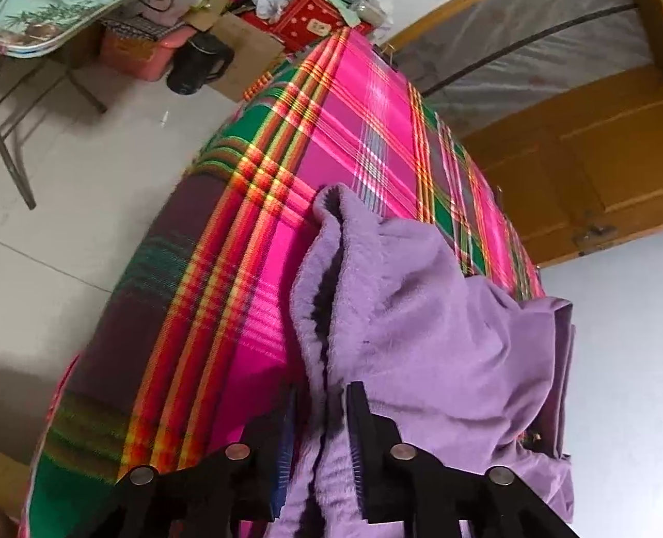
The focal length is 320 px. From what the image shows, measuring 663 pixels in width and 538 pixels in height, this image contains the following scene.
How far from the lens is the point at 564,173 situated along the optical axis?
3.553 feet

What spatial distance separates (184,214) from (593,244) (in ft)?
4.107

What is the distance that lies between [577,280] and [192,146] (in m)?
1.577

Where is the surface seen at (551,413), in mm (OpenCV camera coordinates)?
(292, 180, 314)

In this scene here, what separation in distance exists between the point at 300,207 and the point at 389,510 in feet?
0.465

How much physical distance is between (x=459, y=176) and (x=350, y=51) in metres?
0.212

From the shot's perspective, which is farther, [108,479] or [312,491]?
[312,491]

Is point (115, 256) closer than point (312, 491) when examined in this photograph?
No

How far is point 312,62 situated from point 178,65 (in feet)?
3.136

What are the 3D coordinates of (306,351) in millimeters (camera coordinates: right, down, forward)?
(-10, 34, 127)

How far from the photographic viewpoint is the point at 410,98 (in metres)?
0.373

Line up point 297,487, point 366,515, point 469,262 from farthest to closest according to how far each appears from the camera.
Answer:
1. point 469,262
2. point 297,487
3. point 366,515

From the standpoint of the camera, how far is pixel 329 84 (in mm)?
234

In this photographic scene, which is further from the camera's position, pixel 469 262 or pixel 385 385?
pixel 469 262

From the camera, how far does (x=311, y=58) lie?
0.768 feet

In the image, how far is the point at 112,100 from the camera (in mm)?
748

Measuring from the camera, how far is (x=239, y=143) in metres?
0.150

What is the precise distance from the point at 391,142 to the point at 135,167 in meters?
0.813

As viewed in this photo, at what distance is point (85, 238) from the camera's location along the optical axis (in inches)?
24.33

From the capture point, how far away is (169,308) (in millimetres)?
104

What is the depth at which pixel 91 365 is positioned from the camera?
0.079 m

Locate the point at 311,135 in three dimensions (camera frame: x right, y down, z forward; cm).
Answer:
(-1.3, -8.6, 19.2)

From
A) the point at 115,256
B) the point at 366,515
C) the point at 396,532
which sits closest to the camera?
the point at 366,515
